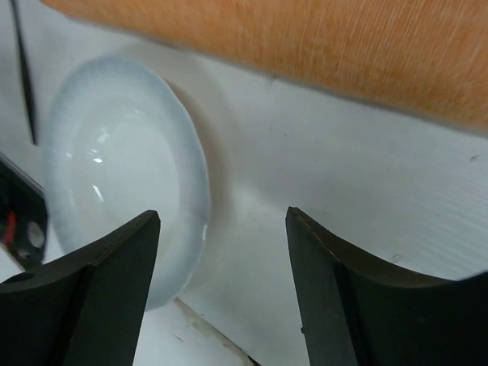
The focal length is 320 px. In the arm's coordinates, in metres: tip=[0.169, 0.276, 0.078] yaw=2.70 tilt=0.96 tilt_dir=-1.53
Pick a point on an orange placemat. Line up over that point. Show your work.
Orange placemat: pixel (296, 27)
Spot straight below the gripper: (275, 200)
Error right in the image ~ 0.024 m
Error up in the image ~ 0.092 m
Image right, in the arm's axes = (cos(yaw), sin(yaw)) = (cos(2.70), sin(2.70)) = (-0.904, 0.427)
Image up, in the arm's axes = (-sin(yaw), cos(yaw)) = (-0.427, -0.904)
Move = error right * image right + error up * image up = 0.024 * (-0.904, 0.427) + 0.092 * (-0.427, -0.904) = (-0.061, -0.073) m
Target = tip + move = (0.169, 0.276) + (-0.061, -0.073) = (0.108, 0.203) m
Distance to move = sqrt((-0.061)**2 + (-0.073)**2) = 0.095 m
Lined up to begin with (within 0.02 m)? 0.095 >= 0.02, so no
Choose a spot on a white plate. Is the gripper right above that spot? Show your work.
White plate: pixel (119, 181)
Spot straight below the gripper: (275, 200)
Error right in the image ~ -0.139 m
Error up in the image ~ 0.007 m
Image right, in the arm's axes = (cos(yaw), sin(yaw)) = (cos(2.70), sin(2.70)) = (-0.904, 0.427)
Image up, in the arm's axes = (-sin(yaw), cos(yaw)) = (-0.427, -0.904)
Move = error right * image right + error up * image up = -0.139 * (-0.904, 0.427) + 0.007 * (-0.427, -0.904) = (0.123, -0.066) m
Target = tip + move = (0.169, 0.276) + (0.123, -0.066) = (0.292, 0.210) m
Distance to move = sqrt(0.123**2 + (-0.066)**2) = 0.140 m
Lined up (within 0.02 m)? 0.140 >= 0.02, so no
